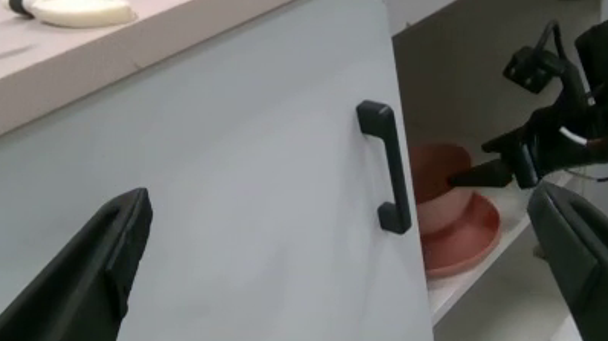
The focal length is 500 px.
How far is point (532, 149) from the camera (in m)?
0.49
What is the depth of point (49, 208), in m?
0.21
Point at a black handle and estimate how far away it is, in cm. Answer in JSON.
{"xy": [376, 116], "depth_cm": 32.5}
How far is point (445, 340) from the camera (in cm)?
83.1
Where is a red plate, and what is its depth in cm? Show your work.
Position in the image: (457, 248)
Endpoints: (449, 227), (479, 262)
Span in pixels = √((479 - 449)² + (262 - 227)²) = 46 px
Actual span ≈ 5.5 cm
Depth = focal length · actual span / span in pixels = 500 · 5.5 / 46 = 59.8 cm
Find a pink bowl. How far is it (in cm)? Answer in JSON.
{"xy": [437, 159], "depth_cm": 64.0}
